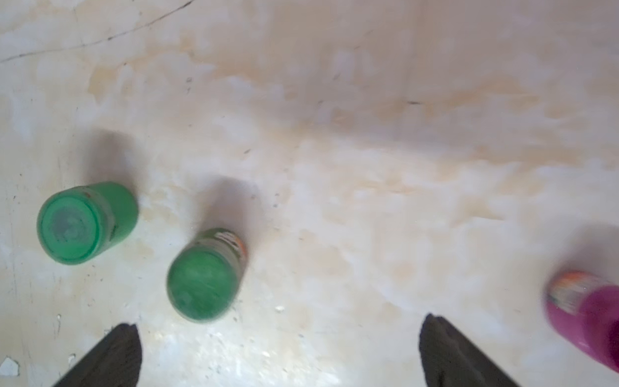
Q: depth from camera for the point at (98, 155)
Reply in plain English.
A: Somewhere near 178 mm.
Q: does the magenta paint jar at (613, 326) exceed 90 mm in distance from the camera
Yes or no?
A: Yes.
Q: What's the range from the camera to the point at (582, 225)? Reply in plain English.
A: 189 mm.
